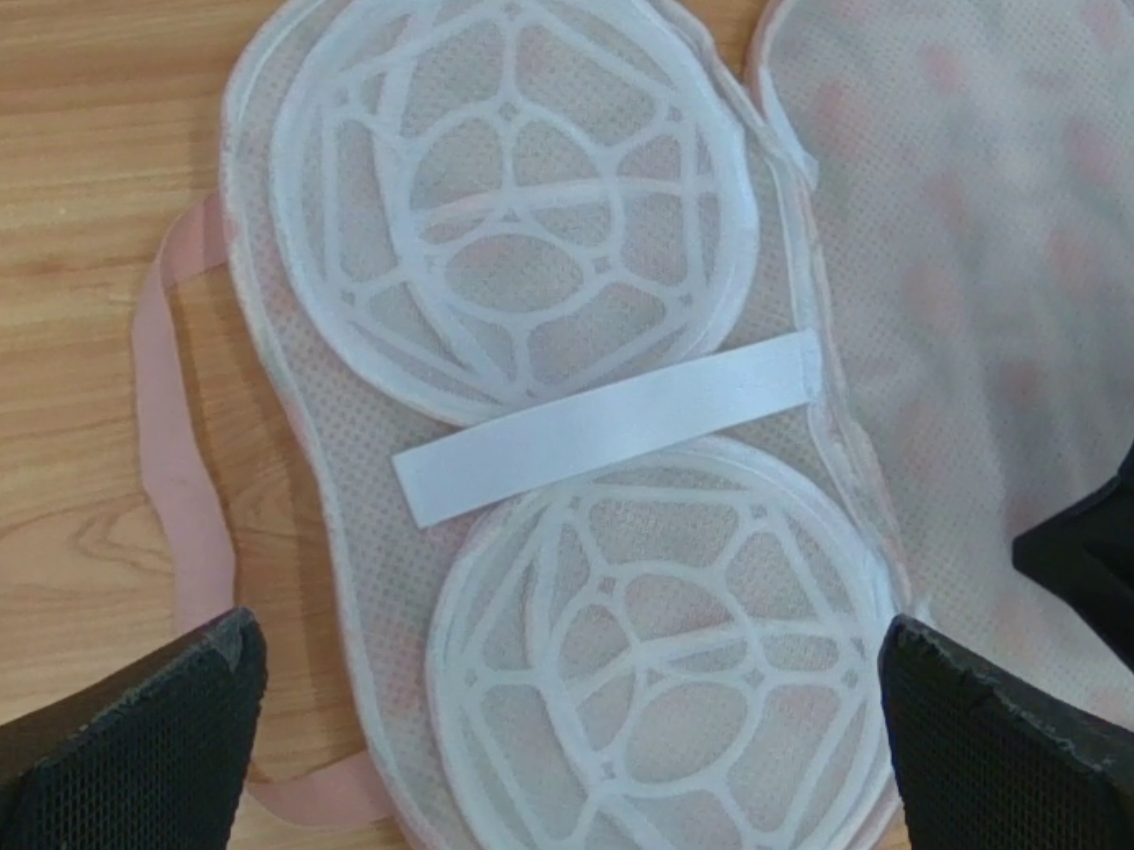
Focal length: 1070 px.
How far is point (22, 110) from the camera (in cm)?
31.7
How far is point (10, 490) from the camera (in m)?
0.306
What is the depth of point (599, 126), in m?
0.358
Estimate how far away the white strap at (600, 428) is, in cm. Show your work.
Actual size ~ 14.7 cm
Opposite edges: (403, 492), (820, 358)
Size in the image = sqrt((820 - 403)**2 + (492 - 358)**2) = 438 px
Distance = focal length * actual size / size in the image = 1070 * 14.7 / 438 = 35.9 cm
